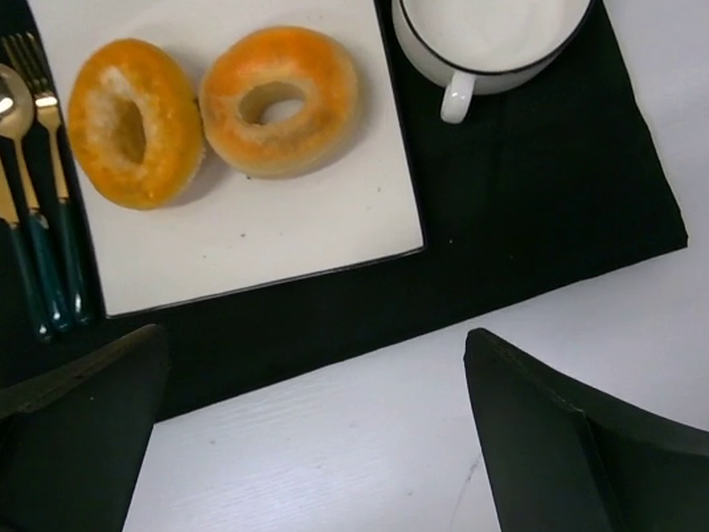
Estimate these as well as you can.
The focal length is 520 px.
Please say if the white square plate at (x=258, y=242) is on the left or right of the tool.
=> left
What forward distance along the gripper's axis separates the fingertips from the white square plate at (x=258, y=242)? Give it in inches. Leave out the unit.
=> 5.9
Should the end effector go left or right so it's aligned with the white cup at (x=495, y=13)?
=> right
How far is the white cup at (x=495, y=13) beyond where the jaws currently end, along the gripper axis? Give it in inches. Leave out the unit.
=> 9.4
